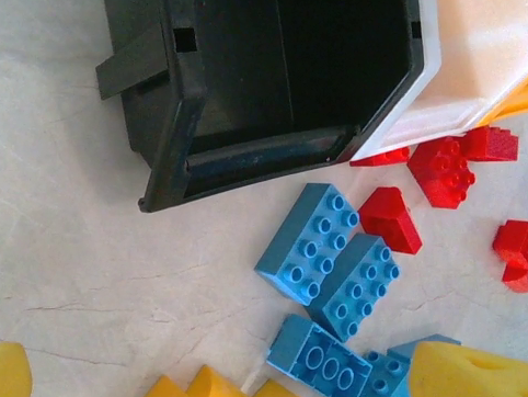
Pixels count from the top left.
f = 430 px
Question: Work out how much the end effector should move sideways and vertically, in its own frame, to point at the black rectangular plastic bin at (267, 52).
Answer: Aligning the claw with the black rectangular plastic bin at (267, 52) in the tool frame takes 3 cm right and 4 cm up.

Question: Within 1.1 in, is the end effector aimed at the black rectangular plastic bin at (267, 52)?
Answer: no

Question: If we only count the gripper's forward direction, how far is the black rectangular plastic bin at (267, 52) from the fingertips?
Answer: Ignoring sideways offset, the black rectangular plastic bin at (267, 52) is ahead of the fingertips along the tool axis by 18 cm.

